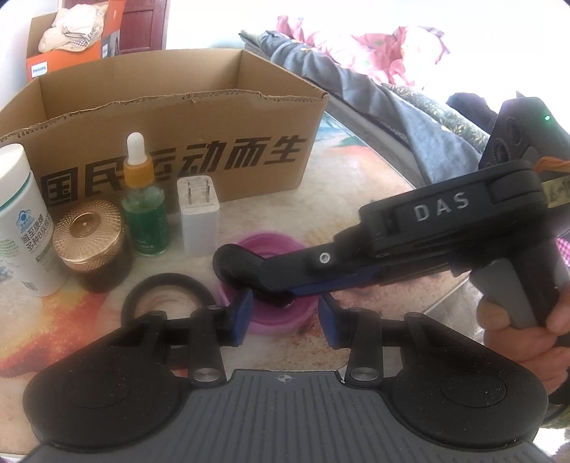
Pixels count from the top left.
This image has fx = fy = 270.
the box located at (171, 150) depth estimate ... 0.167 m.
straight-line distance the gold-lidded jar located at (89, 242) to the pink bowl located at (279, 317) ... 0.129 m.
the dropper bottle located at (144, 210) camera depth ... 0.151 m.
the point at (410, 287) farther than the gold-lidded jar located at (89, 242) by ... 0.089 m.
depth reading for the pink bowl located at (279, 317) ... 0.162 m.
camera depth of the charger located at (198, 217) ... 0.166 m.
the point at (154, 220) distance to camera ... 0.161 m.
